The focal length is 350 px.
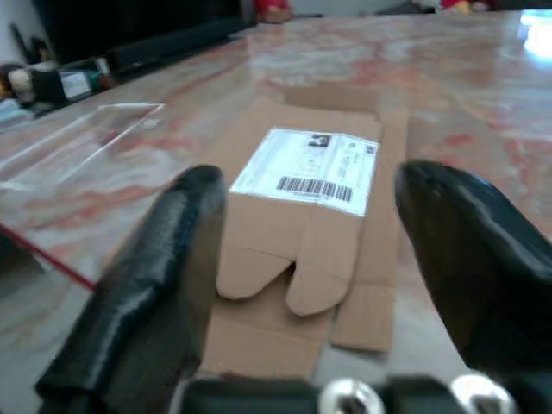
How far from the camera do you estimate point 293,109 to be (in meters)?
0.367

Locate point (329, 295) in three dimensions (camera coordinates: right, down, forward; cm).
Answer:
(2.7, 4.4, 17.2)

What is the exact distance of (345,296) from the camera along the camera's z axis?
17.3 cm

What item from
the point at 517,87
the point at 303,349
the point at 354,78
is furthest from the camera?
the point at 354,78

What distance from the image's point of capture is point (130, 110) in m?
0.473

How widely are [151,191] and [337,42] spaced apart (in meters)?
0.485

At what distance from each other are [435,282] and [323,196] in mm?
158

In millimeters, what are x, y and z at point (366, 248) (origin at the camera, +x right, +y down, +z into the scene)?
(52, 24, 197)

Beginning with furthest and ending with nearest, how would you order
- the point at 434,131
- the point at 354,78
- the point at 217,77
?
1. the point at 217,77
2. the point at 354,78
3. the point at 434,131

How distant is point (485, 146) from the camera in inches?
10.74

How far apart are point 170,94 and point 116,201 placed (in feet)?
0.901

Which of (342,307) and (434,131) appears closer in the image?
(342,307)

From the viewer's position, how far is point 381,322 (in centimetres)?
16.1

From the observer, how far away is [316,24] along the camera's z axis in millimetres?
776

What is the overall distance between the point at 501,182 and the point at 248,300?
19.0 centimetres

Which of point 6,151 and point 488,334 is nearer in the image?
point 488,334

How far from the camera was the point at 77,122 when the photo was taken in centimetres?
47.5

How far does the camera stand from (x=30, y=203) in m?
0.297

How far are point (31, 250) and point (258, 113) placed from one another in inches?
9.25

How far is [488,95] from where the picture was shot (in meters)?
0.345

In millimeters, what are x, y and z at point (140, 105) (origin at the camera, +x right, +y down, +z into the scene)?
(-189, -141, 486)

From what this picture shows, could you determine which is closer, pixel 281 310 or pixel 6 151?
pixel 281 310

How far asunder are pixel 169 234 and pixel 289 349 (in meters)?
0.111
